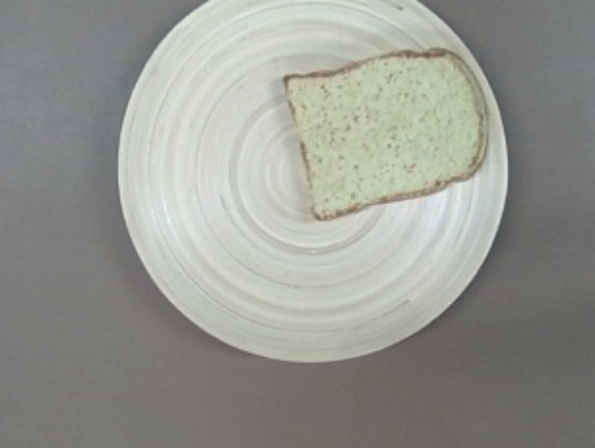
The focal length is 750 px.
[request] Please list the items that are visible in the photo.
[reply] A slice of bread, a round plate
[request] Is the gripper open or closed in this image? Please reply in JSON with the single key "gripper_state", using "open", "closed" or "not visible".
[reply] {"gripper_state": "not visible"}
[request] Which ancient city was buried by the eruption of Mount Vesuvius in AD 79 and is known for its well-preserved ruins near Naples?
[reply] Pompeii
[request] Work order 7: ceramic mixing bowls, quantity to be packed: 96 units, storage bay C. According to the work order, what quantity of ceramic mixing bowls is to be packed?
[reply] The quantity to be packed is 96 units.
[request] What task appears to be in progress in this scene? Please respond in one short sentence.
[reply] The task appears to be placing a slice of bread on a plate or picking it up from there.
[request] how far apart point <516, 350> and the plate at <247, 222>
In millimeters, please.
[reply] 254 millimeters
